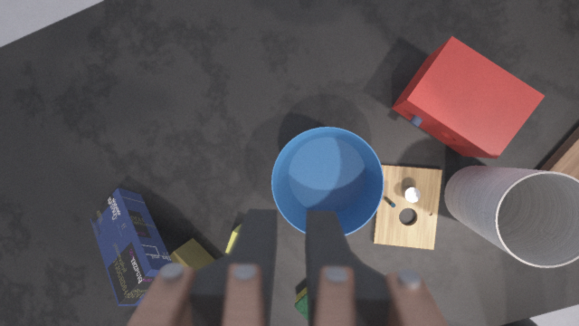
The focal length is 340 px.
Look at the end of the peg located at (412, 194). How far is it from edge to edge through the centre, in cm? 1.7
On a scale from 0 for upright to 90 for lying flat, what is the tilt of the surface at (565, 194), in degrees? 1
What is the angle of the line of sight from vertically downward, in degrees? 7
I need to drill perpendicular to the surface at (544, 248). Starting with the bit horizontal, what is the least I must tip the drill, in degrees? 1
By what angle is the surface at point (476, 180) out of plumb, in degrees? 2
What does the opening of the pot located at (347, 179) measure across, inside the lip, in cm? 11.1
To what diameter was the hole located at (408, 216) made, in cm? 2.2
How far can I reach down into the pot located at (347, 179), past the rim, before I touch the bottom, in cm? 8.1
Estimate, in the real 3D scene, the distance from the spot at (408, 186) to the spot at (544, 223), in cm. 13.4
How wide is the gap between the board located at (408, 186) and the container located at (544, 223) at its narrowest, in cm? 0.8
